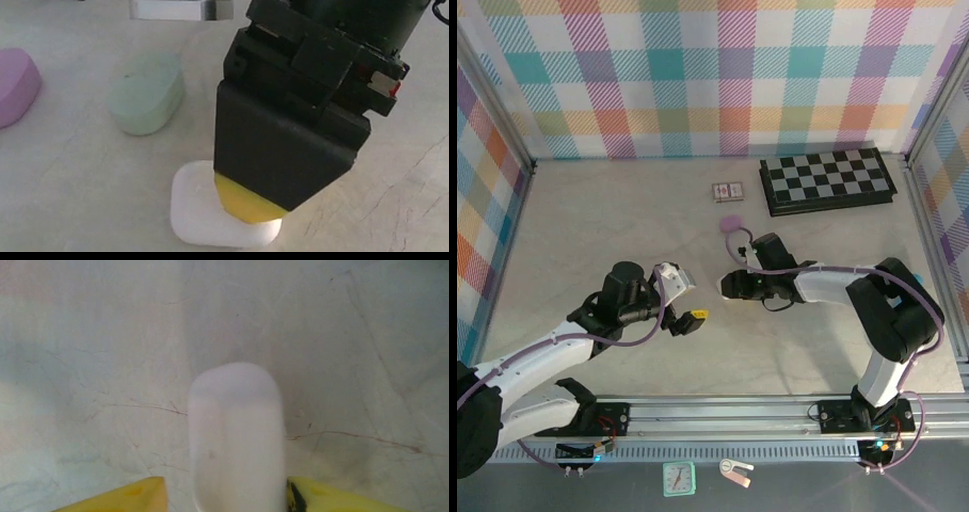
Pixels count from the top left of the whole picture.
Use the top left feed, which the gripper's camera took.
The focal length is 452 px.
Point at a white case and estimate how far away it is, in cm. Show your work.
Pixel: (199, 219)
Opposite edges: (173, 182), (252, 246)
Apparent span = √((252 - 173)² + (246 - 182)²) = 102 px
Actual span ≈ 5.6 cm
Distance from the camera = focal length × actual span / apparent span = 452 × 5.6 / 102 = 24.8 cm
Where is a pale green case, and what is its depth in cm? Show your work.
Pixel: (146, 95)
Opposite edges: (123, 131), (172, 54)
Apparent span = √((172 - 123)² + (131 - 54)²) = 91 px
Actual span ≈ 6.1 cm
Distance from the camera = focal length × actual span / apparent span = 452 × 6.1 / 91 = 30.3 cm
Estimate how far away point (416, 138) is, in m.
0.28
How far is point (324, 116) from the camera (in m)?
0.17
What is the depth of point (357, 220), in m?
0.25
